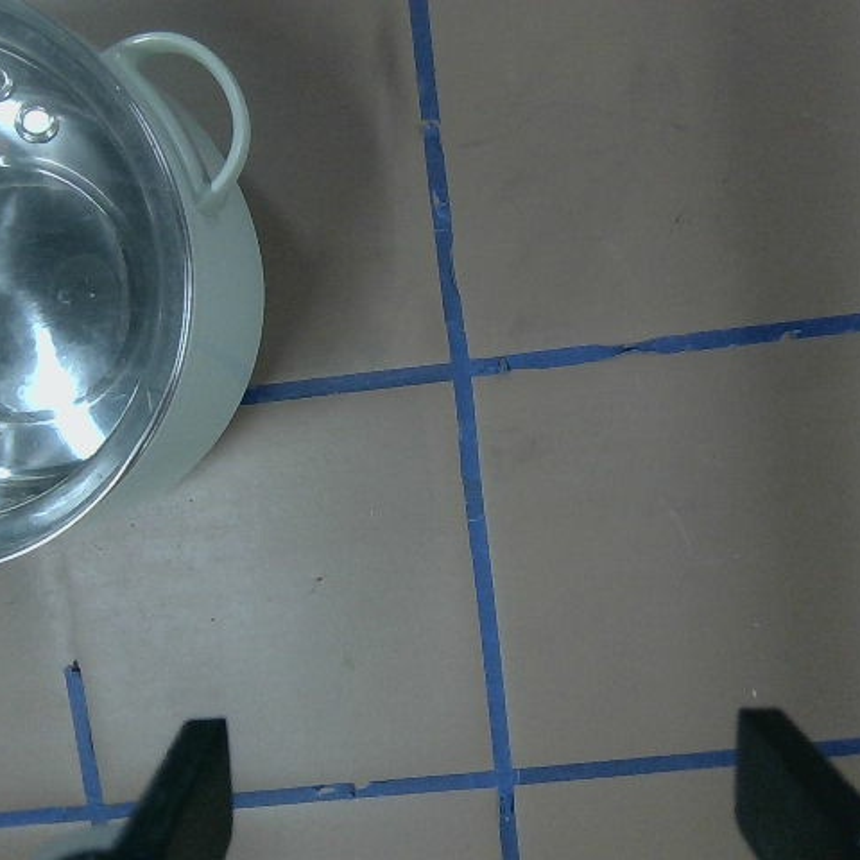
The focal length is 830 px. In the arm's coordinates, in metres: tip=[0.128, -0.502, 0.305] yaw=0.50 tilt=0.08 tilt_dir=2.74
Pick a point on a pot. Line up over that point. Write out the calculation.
Pot: pixel (51, 285)
Spot straight below the gripper: (468, 507)
Gap right in the image ≈ -0.208 m
Gap up in the image ≈ 0.123 m
Image right, in the arm's axes = (cos(yaw), sin(yaw)) = (cos(0.50), sin(0.50)) = (0.878, 0.479)
Image up, in the arm's axes = (-sin(yaw), cos(yaw)) = (-0.479, 0.878)
Move = gap right * image right + gap up * image up = -0.208 * (0.878, 0.479) + 0.123 * (-0.479, 0.878) = (-0.242, 0.008) m
Goal = tip + move = (0.128, -0.502) + (-0.242, 0.008) = (-0.114, -0.494) m
Distance to move = sqrt((-0.242)^2 + 0.008^2) = 0.242 m
Already lined up (within 0.02 m)? 0.242 >= 0.02, so no
